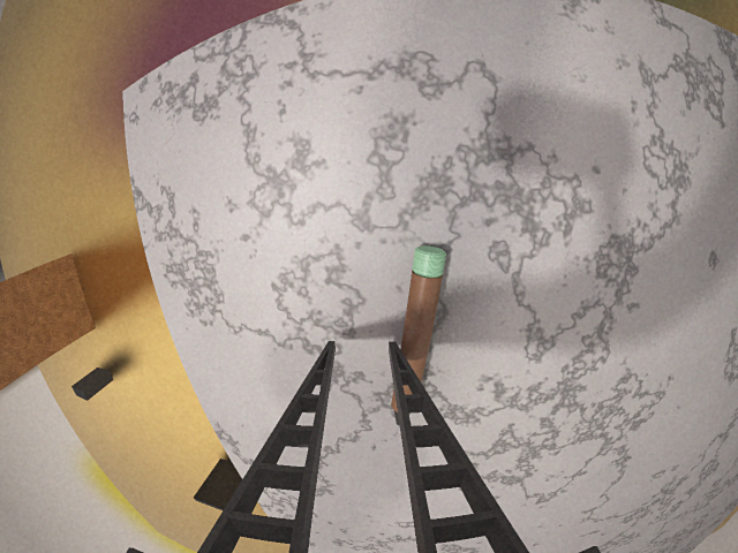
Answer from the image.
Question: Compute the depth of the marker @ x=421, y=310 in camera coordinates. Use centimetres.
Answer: Approximately 13.6 centimetres.

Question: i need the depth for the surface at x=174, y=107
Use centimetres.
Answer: Somewhere near 14.0 centimetres.

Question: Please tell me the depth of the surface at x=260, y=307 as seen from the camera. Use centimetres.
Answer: Roughly 16.9 centimetres.

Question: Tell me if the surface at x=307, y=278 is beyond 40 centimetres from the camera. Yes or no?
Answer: no

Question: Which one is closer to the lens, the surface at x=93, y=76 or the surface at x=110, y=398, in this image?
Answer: Looks like the surface at x=93, y=76.

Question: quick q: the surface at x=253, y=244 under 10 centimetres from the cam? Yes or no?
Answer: no

